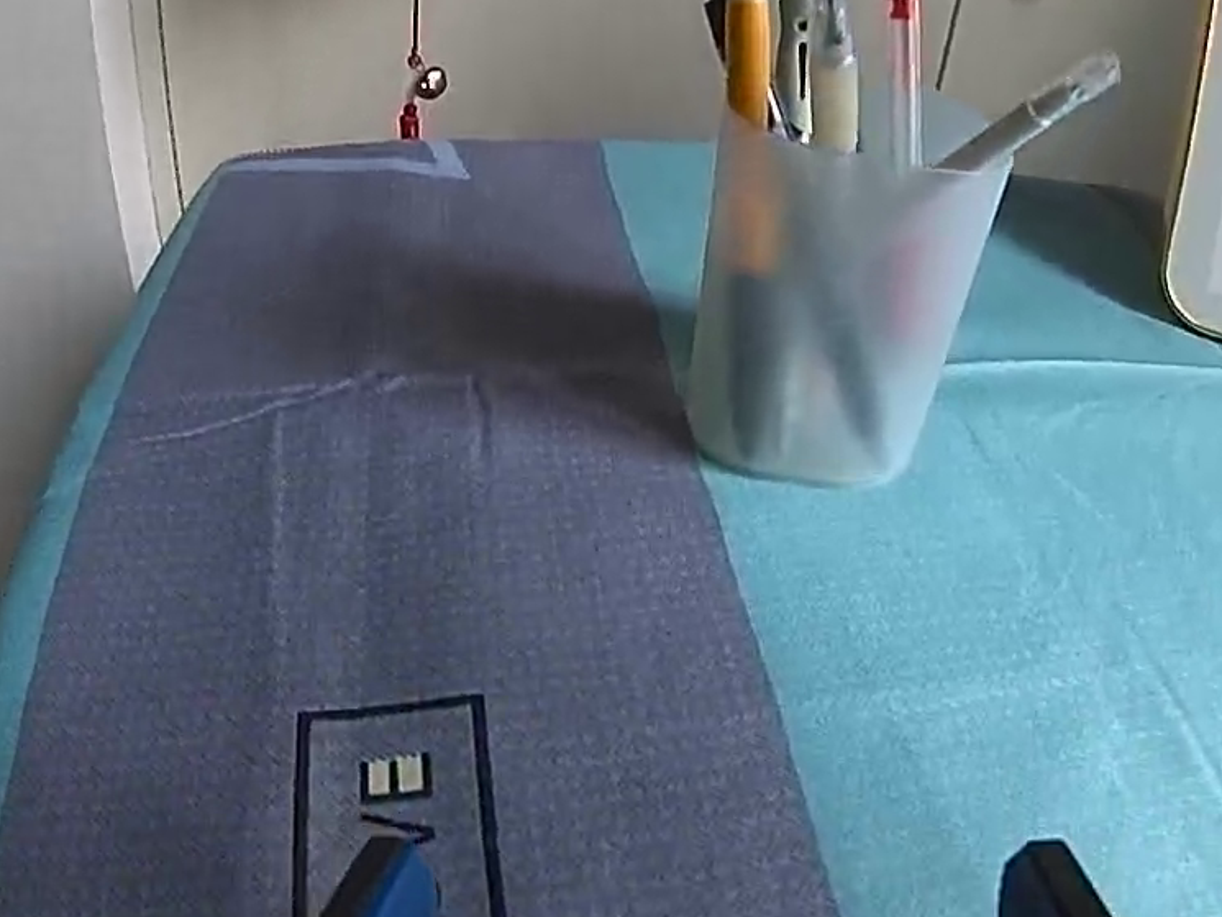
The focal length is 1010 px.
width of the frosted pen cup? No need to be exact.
6 cm
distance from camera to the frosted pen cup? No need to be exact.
22 cm
